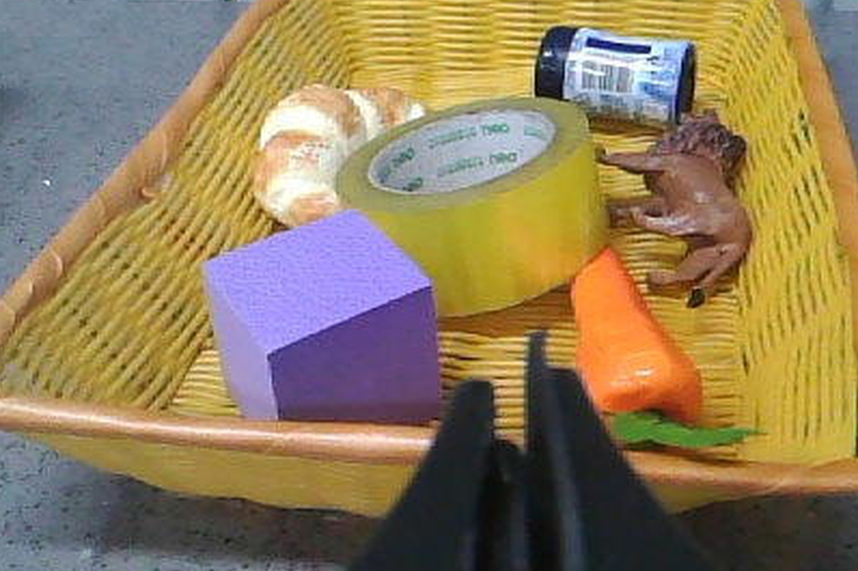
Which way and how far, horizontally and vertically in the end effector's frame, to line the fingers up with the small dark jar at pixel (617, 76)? 54 millimeters to the right, 75 millimeters down
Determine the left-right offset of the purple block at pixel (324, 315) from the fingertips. 61 millimeters to the left
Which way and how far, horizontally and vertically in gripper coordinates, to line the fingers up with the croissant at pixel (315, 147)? 89 millimeters to the left, 89 millimeters down
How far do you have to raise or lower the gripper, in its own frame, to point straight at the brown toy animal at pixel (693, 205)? 107 millimeters down
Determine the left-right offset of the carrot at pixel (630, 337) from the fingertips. 39 millimeters to the right
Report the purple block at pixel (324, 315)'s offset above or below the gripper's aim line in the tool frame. 93 millimeters down
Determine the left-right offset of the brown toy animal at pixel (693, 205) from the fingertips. 79 millimeters to the right
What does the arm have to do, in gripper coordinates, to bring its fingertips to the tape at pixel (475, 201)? 14 millimeters to the left, 81 millimeters down, 270 millimeters forward
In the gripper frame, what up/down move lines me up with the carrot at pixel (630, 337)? 108 millimeters down
